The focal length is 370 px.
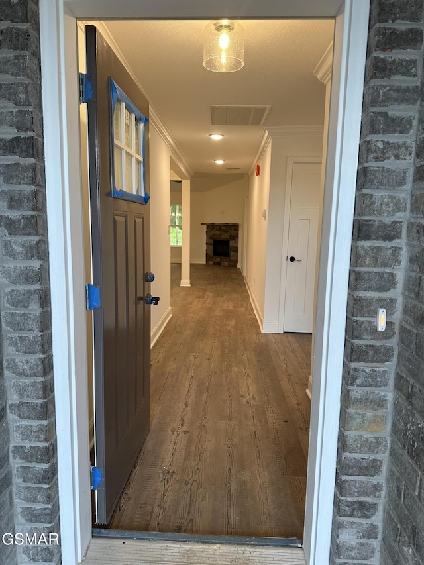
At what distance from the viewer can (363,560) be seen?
1302 mm

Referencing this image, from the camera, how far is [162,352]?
12.7 feet

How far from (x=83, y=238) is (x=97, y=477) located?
3.28ft

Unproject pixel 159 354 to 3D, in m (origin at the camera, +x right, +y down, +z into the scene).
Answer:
(-0.55, 0.75, 3.84)

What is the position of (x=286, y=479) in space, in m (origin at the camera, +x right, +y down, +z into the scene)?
(0.41, 1.07, 1.99)

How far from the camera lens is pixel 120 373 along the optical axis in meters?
1.76

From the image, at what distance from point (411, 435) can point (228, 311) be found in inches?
186

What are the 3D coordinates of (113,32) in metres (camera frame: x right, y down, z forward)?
(-0.56, -1.42, 2.07)

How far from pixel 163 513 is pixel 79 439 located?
66 cm

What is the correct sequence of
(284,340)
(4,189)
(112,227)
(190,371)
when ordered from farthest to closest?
(284,340)
(190,371)
(112,227)
(4,189)

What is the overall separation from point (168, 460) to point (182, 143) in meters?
4.26

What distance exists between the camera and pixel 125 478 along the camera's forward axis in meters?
1.88

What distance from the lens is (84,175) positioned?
1.93m

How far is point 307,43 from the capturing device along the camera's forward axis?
85.7 inches

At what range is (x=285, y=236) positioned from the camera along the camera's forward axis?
4512 mm

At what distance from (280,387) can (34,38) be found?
281 centimetres

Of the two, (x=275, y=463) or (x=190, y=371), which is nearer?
(x=275, y=463)

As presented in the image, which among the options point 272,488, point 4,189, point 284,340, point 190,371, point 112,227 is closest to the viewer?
point 4,189

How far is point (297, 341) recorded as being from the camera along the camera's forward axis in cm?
436

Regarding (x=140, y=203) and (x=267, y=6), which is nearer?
(x=267, y=6)

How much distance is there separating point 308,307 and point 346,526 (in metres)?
3.49

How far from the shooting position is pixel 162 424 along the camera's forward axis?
250cm

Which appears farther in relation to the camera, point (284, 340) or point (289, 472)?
point (284, 340)
